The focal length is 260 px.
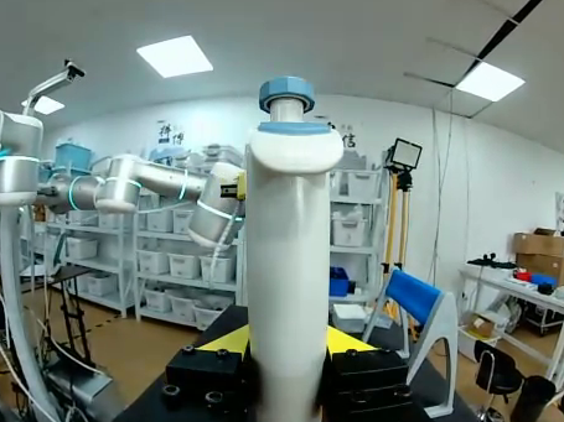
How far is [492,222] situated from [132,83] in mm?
4656

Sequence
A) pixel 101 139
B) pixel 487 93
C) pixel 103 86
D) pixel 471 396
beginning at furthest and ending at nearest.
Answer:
pixel 101 139, pixel 103 86, pixel 487 93, pixel 471 396

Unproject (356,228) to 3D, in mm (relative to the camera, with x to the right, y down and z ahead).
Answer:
(603, 136, 2063)

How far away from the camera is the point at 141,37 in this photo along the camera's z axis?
166.8cm

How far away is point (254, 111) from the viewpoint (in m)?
2.859

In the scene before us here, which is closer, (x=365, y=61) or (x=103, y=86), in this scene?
(x=365, y=61)

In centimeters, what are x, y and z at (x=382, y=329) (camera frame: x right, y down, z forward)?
(36.0, 42.1, 81.6)

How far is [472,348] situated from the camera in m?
1.615

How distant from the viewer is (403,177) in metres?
2.115

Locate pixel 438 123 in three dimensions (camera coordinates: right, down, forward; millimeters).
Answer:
(1865, -1105, 2631)

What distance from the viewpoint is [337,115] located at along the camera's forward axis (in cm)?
275.1

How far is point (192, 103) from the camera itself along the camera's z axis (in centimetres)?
295.5

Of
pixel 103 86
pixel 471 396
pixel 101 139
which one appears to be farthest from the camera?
pixel 101 139

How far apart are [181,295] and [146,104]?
2.539m

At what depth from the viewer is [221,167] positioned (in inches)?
20.78

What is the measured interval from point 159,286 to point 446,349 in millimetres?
2859

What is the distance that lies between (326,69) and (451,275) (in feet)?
8.622

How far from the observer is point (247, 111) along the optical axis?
2.870m

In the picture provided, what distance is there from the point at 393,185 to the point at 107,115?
3.911 m

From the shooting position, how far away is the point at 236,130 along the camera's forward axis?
2865 mm

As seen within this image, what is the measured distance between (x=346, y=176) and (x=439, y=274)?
1612 mm

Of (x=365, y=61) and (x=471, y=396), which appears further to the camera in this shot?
(x=365, y=61)
